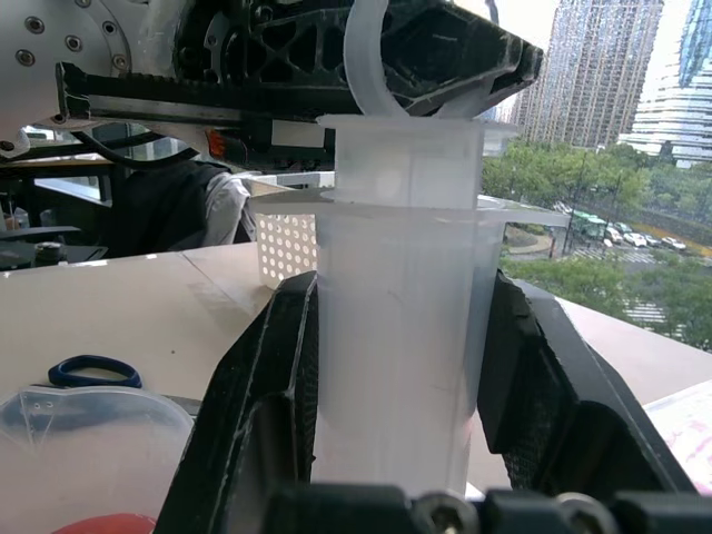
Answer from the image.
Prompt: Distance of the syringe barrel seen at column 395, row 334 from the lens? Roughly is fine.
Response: 8 centimetres

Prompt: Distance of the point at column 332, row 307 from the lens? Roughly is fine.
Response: 9 centimetres

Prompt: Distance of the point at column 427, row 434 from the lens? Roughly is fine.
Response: 9 centimetres

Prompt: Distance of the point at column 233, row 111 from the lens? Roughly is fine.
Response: 11 centimetres

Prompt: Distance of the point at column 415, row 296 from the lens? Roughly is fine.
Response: 8 centimetres

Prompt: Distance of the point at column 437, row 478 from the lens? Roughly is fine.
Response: 9 centimetres

